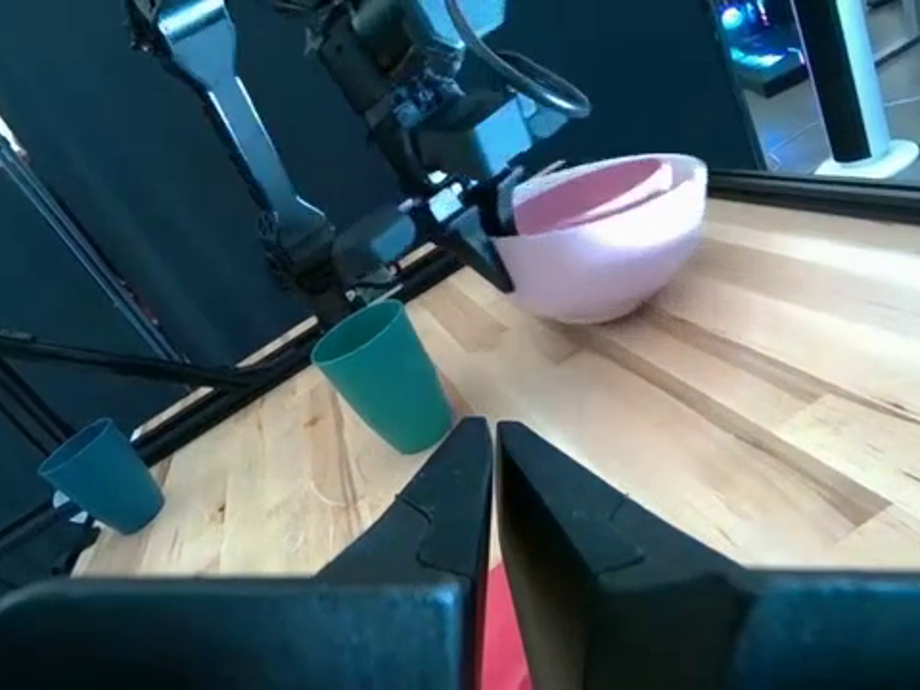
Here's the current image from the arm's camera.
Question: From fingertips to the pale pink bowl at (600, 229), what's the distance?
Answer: 34.3 cm

